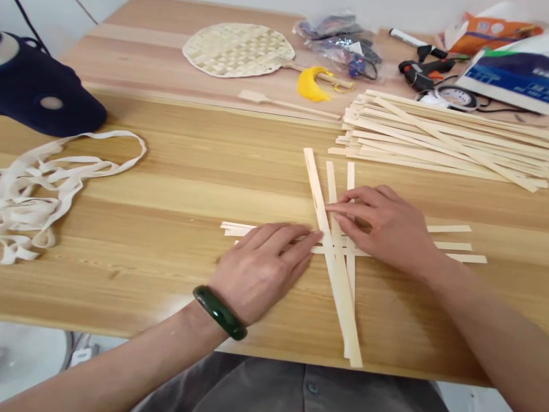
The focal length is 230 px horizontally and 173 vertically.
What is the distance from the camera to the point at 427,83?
35.8 centimetres

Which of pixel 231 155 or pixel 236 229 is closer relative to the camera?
pixel 236 229

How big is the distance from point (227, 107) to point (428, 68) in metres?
0.39

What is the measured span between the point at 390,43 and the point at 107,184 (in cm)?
63.7

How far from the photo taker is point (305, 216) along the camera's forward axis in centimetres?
29.6

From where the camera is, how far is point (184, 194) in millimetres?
323

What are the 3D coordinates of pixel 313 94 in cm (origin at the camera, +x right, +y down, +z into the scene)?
(6.9, -25.7, 38.0)

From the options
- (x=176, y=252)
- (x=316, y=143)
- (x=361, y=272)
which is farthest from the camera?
(x=316, y=143)

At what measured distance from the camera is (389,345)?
0.23 metres

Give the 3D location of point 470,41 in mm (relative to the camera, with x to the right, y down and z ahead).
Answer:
(383, -428, 377)

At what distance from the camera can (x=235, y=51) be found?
1.422 feet

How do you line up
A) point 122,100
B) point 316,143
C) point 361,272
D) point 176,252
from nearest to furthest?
point 361,272 < point 176,252 < point 316,143 < point 122,100

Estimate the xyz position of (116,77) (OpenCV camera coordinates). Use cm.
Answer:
(-26.2, -29.1, 41.8)

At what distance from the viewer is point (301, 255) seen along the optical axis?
23.1 cm

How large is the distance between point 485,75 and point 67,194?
67.0 centimetres

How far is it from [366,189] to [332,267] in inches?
4.91

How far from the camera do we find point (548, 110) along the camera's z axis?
0.33 m

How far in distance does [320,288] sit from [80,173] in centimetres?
35.3

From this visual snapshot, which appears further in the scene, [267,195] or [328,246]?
[267,195]

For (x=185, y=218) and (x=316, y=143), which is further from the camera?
(x=316, y=143)

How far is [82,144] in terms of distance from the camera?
0.36 m

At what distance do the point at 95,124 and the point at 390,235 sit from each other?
433mm

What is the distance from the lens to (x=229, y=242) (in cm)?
29.0
